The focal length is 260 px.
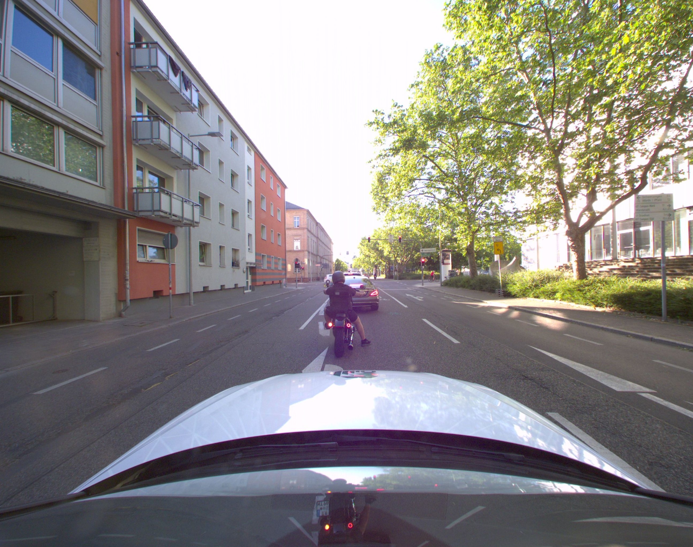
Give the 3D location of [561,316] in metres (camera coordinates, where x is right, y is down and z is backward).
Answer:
(6.97, 1.47, -8.61)

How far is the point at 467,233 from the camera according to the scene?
65.8ft

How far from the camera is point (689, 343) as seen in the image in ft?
17.3

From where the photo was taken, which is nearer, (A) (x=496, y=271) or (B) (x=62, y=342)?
(B) (x=62, y=342)

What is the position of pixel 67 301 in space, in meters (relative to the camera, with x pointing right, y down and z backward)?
(-9.96, 1.03, -9.10)

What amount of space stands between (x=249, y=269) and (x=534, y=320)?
20.0m

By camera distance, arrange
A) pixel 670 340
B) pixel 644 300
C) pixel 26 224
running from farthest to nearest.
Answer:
pixel 644 300 → pixel 26 224 → pixel 670 340

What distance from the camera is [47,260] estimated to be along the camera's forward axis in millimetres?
9083

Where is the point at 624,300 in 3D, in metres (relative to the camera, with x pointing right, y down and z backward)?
(9.00, 0.92, -8.54)

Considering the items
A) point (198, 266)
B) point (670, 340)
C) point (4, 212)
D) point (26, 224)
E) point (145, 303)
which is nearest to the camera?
point (670, 340)

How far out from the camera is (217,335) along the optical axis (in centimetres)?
704

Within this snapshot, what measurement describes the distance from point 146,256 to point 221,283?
5611mm

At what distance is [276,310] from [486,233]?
18.1m

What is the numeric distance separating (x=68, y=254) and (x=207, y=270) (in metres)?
6.17

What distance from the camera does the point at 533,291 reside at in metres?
12.7

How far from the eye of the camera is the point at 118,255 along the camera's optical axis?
9.51 m

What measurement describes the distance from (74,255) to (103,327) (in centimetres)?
324

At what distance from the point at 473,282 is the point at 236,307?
53.8 feet

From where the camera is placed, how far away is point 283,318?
937 centimetres

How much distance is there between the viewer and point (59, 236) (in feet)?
27.9

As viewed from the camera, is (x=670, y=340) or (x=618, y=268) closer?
(x=670, y=340)

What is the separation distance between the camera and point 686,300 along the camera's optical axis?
275 inches

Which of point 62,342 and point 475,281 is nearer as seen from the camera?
point 62,342
